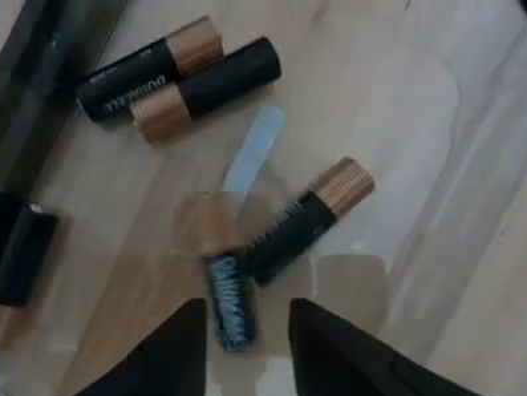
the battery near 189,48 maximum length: 48 millimeters.
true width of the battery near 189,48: 13 millimeters.
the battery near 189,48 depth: 131 millimeters.
